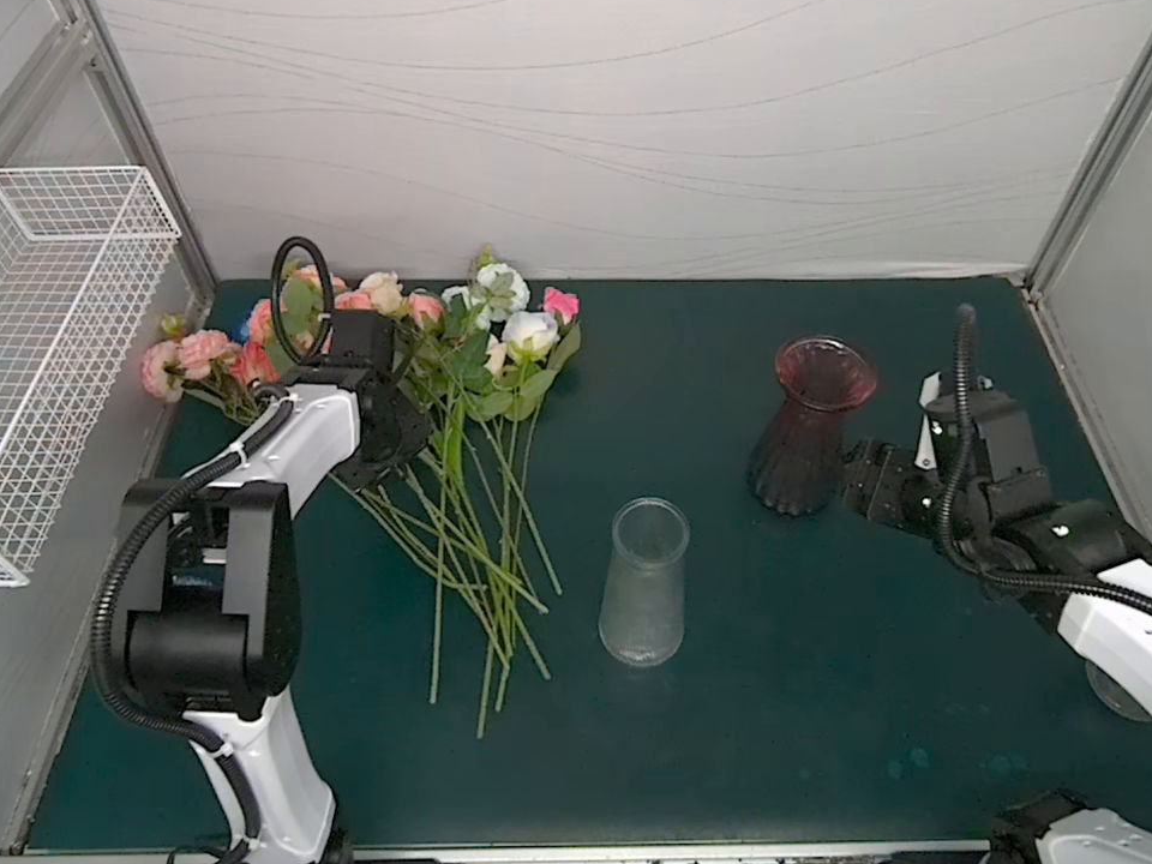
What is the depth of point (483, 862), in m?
0.78
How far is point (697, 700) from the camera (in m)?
0.87
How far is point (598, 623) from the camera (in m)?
0.91
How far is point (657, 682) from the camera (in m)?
0.89
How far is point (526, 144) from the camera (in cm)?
111.0
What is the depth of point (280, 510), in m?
0.51
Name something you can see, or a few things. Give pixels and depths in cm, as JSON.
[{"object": "red ribbed glass vase", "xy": [799, 477], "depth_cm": 95.0}]
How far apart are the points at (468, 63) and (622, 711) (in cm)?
72.6
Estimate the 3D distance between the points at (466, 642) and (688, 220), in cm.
62.9
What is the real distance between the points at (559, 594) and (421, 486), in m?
0.19
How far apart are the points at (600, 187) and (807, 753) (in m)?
0.71
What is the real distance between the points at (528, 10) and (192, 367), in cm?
58.4
